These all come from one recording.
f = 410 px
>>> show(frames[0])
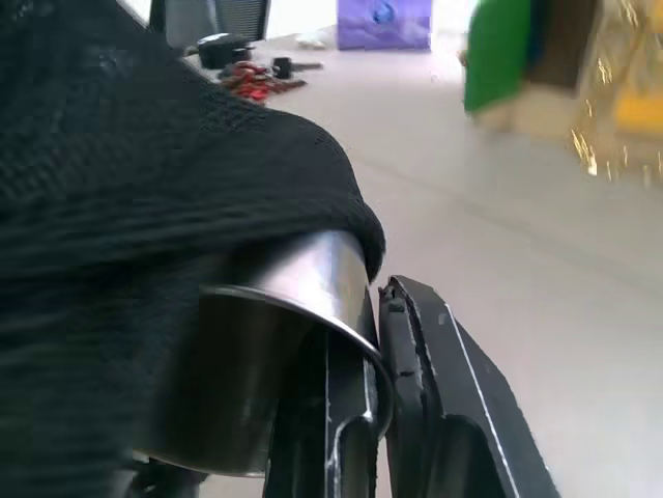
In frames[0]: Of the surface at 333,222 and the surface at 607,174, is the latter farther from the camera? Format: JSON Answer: {"estimate": true}
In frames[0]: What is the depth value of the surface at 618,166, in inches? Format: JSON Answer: {"estimate_in": 9.6}
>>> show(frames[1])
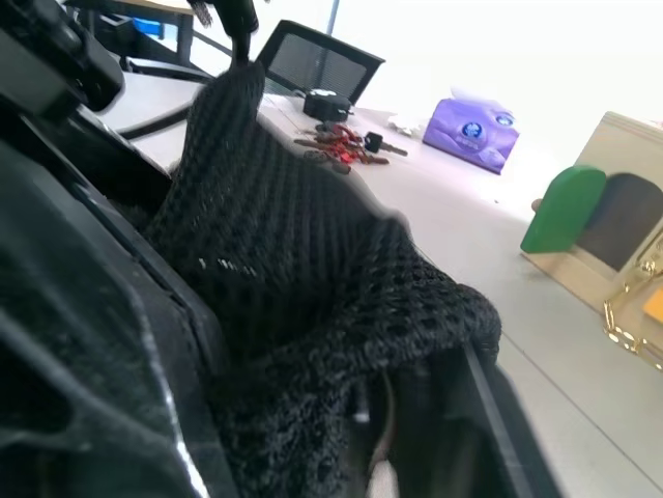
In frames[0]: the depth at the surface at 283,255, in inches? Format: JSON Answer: {"estimate_in": 2.5}
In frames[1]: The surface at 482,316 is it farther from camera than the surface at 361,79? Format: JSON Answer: {"estimate": false}
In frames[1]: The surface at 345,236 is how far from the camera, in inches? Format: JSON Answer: {"estimate_in": 3.6}
